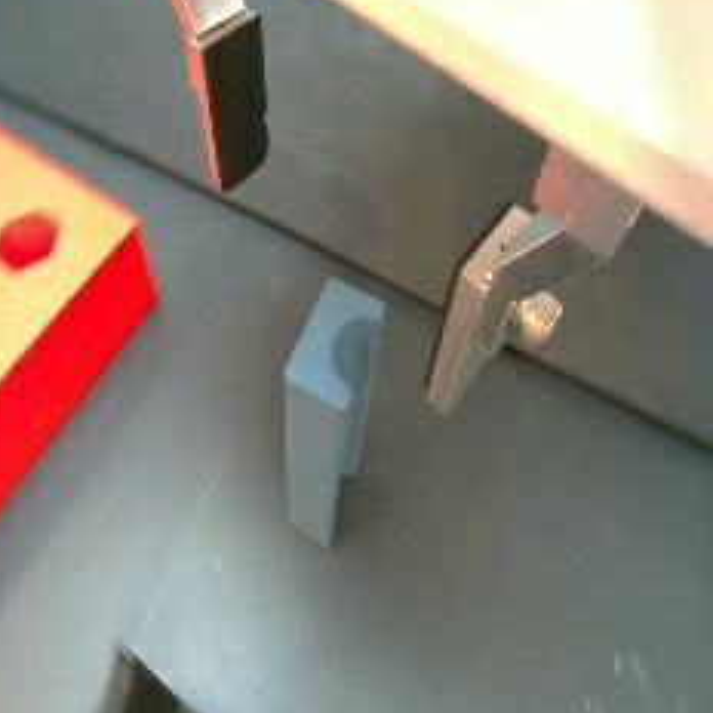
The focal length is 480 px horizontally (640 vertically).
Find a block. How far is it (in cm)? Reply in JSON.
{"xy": [330, 376], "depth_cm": 16.1}
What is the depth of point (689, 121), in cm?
5.8
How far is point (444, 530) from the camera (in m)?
0.241
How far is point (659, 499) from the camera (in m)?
0.251
